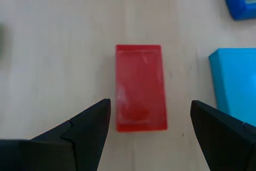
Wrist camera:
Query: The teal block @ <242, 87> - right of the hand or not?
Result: Yes
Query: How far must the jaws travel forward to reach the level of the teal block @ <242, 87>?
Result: About 16 millimeters
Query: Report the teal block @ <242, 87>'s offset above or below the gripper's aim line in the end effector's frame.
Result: Up: 7 millimeters
